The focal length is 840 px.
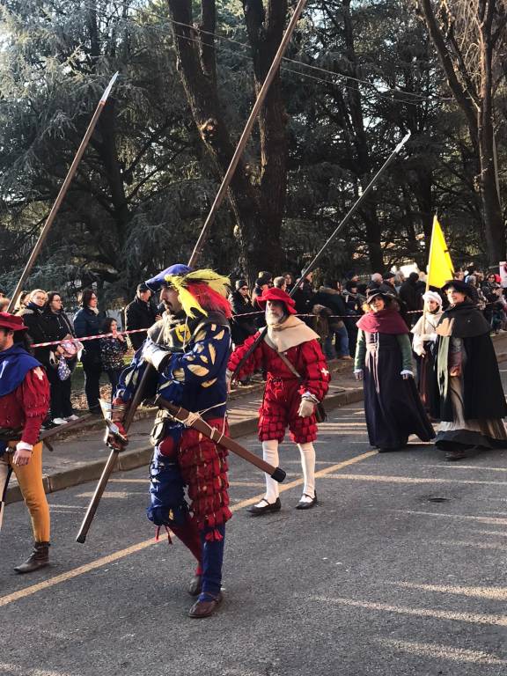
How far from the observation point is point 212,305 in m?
4.79

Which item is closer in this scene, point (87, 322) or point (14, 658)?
point (14, 658)

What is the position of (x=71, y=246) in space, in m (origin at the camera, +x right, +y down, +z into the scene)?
(-4.35, -2.18, 20.11)

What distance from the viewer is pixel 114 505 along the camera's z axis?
734 cm

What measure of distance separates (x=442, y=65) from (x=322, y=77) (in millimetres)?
3931

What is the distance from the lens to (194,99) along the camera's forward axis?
14.1 metres

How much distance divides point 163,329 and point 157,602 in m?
1.57

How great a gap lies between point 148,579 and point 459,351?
462 cm

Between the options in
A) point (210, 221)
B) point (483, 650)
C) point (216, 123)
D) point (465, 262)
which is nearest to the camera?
point (483, 650)

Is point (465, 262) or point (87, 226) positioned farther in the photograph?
point (465, 262)

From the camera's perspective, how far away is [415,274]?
52.9 feet

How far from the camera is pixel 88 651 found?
4176 millimetres

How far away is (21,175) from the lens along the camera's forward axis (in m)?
18.9

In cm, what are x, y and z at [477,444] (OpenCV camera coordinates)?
(225, 106, 843)

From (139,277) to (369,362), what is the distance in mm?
11437

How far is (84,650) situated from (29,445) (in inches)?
61.1

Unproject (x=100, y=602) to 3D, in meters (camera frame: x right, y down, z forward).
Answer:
(-0.89, 1.54, 4.90)

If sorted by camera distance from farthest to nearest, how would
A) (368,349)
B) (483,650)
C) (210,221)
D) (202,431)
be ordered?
(368,349)
(210,221)
(202,431)
(483,650)

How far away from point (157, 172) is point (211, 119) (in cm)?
940

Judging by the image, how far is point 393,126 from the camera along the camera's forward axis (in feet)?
89.9

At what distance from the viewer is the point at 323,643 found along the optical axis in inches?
160

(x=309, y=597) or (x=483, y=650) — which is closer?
(x=483, y=650)

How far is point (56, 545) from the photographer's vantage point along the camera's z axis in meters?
6.25
